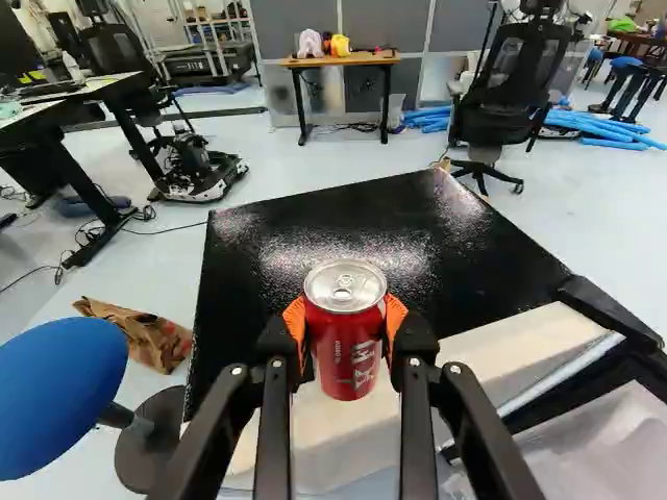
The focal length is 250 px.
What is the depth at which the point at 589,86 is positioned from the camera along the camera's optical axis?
3.807 m

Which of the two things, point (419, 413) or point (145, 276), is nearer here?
point (419, 413)

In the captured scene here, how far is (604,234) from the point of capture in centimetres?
150.7

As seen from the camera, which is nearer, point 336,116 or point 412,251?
point 412,251

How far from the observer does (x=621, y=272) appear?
1308mm

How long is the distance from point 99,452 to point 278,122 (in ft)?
10.537

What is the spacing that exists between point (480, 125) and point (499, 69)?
29.1cm

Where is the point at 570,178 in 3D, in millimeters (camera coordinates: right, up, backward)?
(1817, 658, -1964)

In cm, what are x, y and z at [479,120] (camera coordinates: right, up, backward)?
(85.9, 88.6, -156.0)

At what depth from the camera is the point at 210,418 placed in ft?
0.325

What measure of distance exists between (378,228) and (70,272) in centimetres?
200.0

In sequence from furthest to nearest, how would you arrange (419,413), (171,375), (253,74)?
(253,74) → (171,375) → (419,413)

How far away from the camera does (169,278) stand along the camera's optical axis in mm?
1386

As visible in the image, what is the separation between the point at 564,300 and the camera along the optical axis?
0.282 m

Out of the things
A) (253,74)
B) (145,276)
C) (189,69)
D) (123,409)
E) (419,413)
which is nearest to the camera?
(419,413)

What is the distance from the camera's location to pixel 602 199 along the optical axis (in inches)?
69.50

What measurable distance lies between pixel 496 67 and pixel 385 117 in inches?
48.52

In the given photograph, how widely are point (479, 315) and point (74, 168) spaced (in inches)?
81.64

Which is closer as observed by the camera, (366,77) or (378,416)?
(378,416)

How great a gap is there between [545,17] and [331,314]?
70.64 inches

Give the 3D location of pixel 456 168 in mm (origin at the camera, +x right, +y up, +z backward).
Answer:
(934, 763, -2050)

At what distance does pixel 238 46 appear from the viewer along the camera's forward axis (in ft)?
13.848

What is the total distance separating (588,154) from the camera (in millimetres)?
2248
